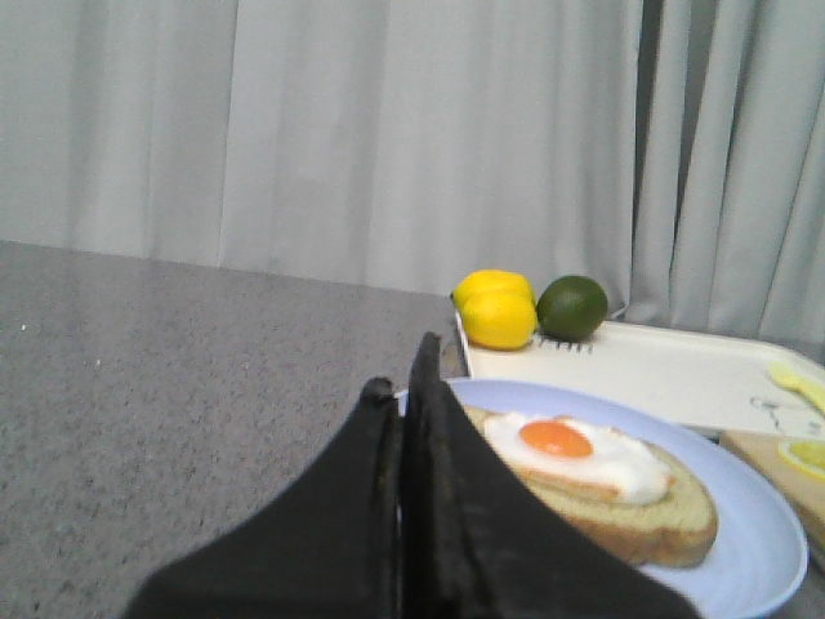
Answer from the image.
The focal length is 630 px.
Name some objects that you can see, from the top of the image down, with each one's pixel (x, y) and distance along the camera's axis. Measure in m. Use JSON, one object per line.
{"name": "yellow lemon slice", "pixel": [491, 280], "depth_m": 0.657}
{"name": "yellow lemon slice", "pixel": [495, 320], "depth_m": 0.590}
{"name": "white tray", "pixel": [708, 384], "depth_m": 0.594}
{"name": "fried egg", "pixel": [575, 454], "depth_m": 0.340}
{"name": "wooden cutting board", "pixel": [805, 491], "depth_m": 0.378}
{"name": "bread slice", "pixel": [679, 529], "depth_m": 0.307}
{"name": "light blue plate", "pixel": [758, 557], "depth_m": 0.310}

